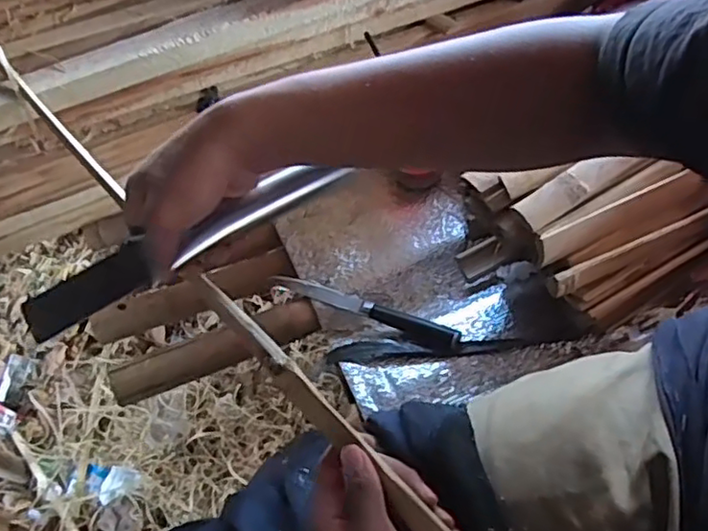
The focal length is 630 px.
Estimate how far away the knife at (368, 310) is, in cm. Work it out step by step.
Edge pixels: (272, 279), (459, 343)
True size across the view ≈ 21.7 cm
Apparent size = √((459 − 272)² + (343 − 279)²) = 198 px
Depth = focal length × true size ÷ apparent size = 630 × 21.7 ÷ 198 = 69.0 cm
